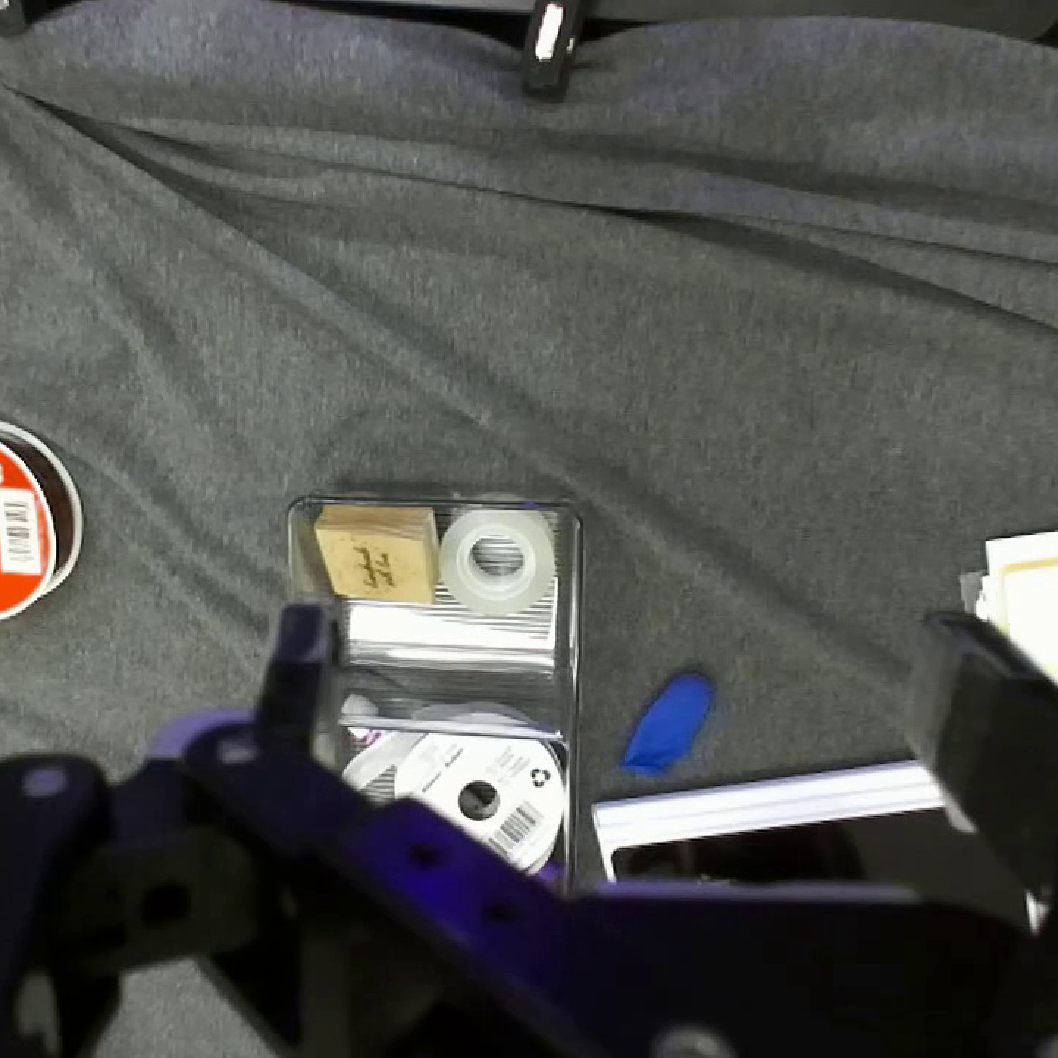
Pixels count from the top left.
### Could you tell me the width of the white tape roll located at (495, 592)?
About 53 millimeters across.

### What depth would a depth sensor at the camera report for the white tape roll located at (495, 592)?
It's about 511 millimeters away.

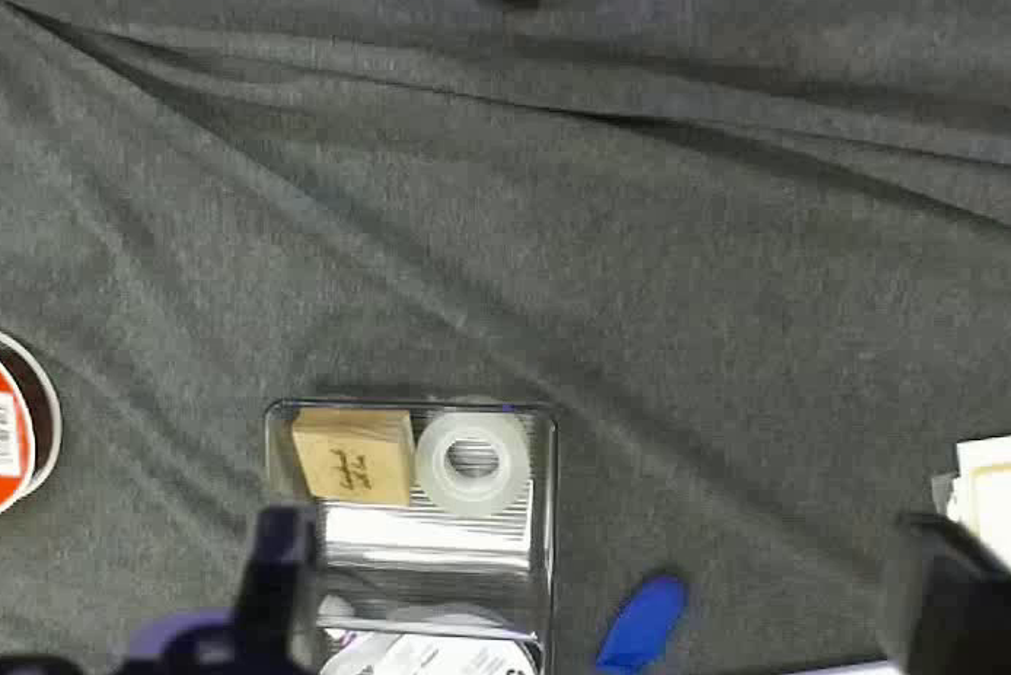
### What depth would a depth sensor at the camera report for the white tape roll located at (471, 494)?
It's about 511 millimeters away.

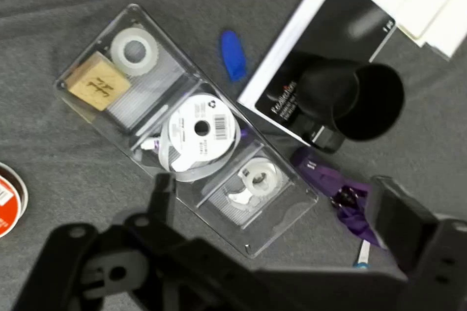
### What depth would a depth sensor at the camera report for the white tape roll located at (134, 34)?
It's about 412 millimeters away.

